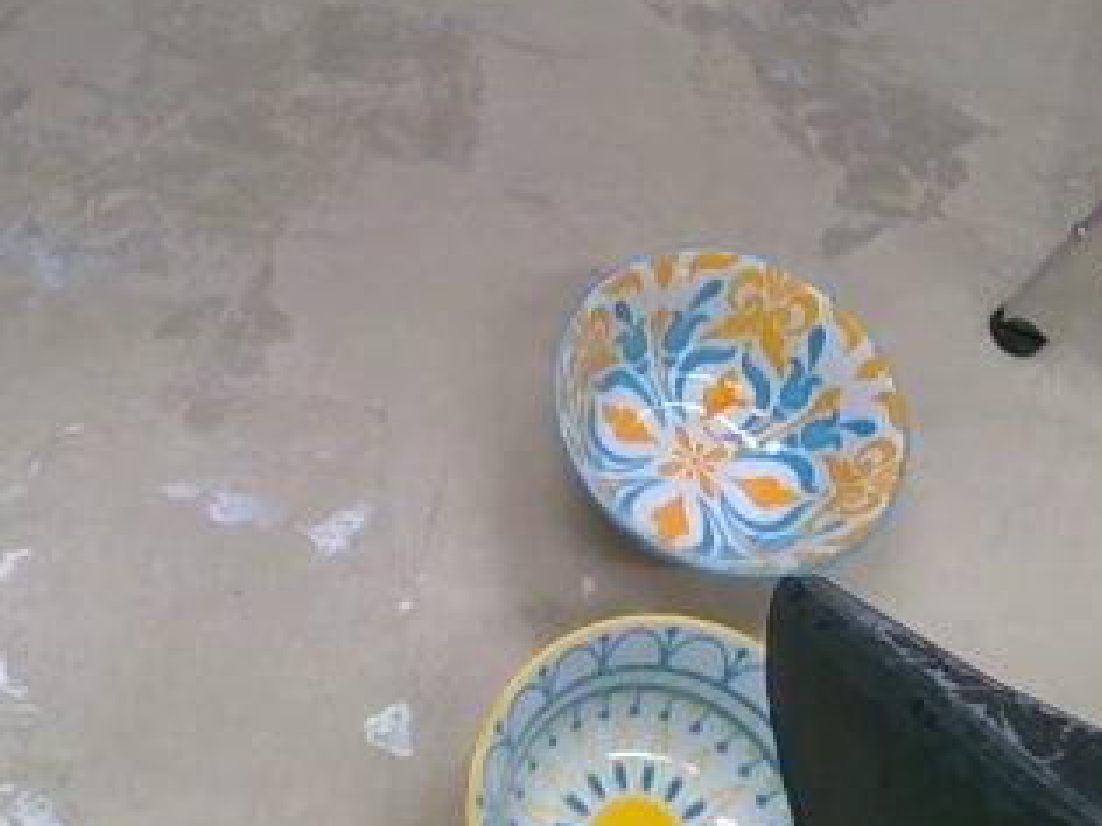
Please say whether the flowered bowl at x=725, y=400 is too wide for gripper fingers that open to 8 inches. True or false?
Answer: False.
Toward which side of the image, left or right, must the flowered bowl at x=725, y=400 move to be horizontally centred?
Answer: Left.
